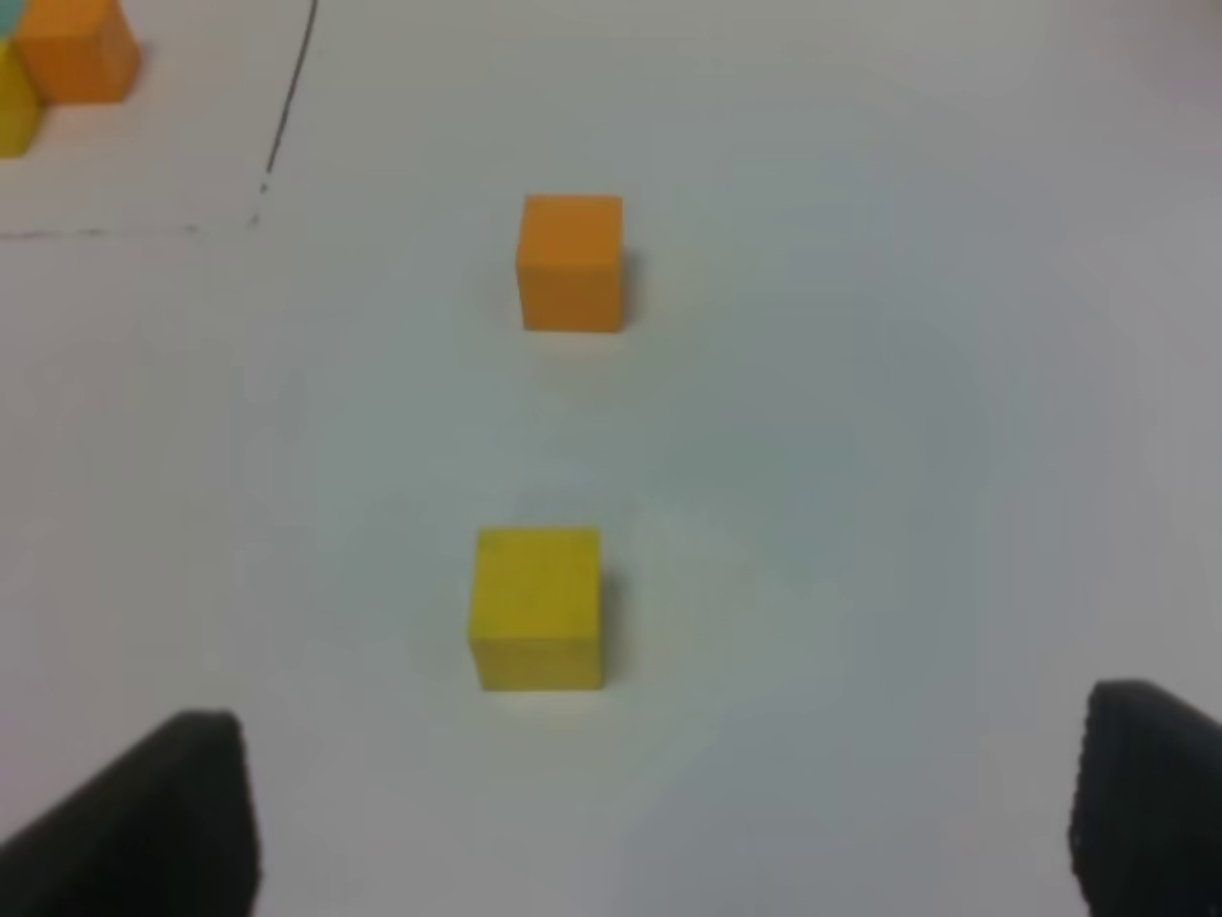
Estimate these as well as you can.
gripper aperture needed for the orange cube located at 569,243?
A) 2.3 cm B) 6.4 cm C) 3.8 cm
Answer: C
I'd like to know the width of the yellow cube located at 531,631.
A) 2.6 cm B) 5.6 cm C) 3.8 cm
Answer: C
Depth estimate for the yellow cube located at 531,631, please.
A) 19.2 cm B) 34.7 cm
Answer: B
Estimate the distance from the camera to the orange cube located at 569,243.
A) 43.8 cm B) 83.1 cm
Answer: A
